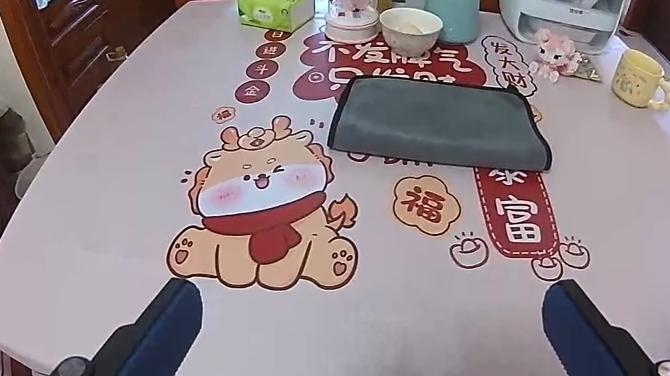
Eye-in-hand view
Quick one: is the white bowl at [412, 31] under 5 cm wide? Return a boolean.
False

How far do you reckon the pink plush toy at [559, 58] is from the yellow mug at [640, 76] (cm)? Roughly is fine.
Approximately 16 cm.

